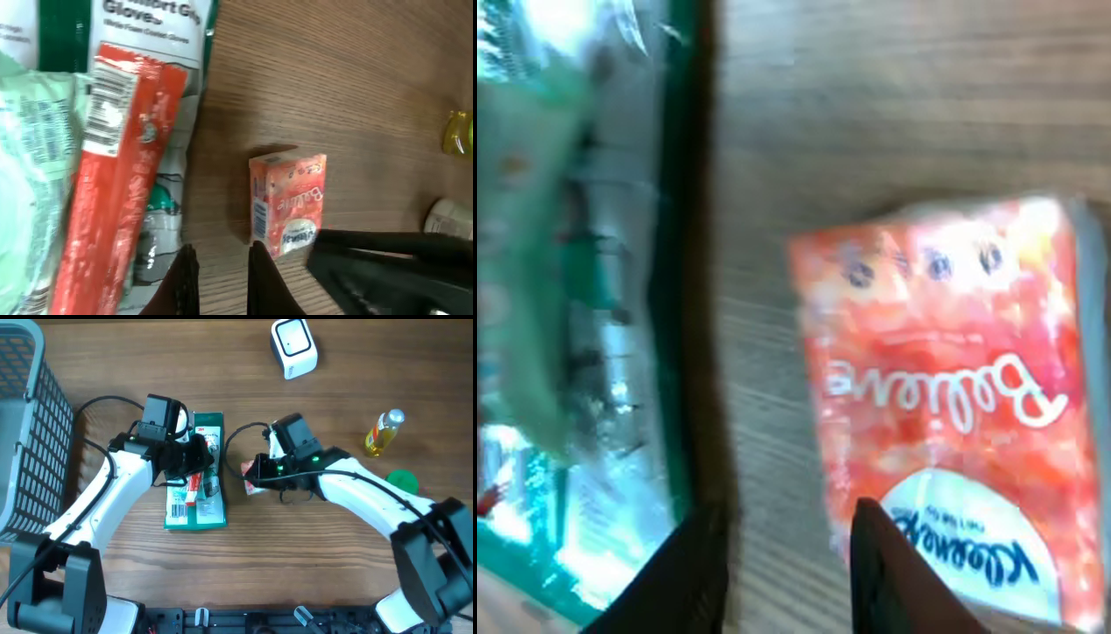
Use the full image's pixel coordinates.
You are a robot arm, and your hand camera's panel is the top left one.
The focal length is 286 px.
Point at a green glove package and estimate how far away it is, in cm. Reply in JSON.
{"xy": [156, 25], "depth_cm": 13.8}
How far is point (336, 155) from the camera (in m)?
0.25
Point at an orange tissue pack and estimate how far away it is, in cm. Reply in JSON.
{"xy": [287, 201], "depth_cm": 19.5}
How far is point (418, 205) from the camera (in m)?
0.36
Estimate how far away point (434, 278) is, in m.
0.13
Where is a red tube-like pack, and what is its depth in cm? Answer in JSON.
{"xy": [116, 175], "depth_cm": 10.8}
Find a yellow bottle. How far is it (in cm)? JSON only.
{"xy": [467, 131], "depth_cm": 32.9}
